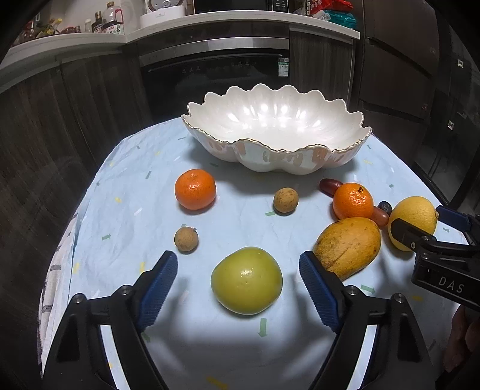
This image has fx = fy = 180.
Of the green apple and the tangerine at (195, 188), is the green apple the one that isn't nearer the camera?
no
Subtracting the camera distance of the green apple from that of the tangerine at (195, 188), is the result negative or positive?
positive
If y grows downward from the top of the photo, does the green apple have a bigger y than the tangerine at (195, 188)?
yes
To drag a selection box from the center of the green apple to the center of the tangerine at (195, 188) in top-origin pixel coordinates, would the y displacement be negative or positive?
negative
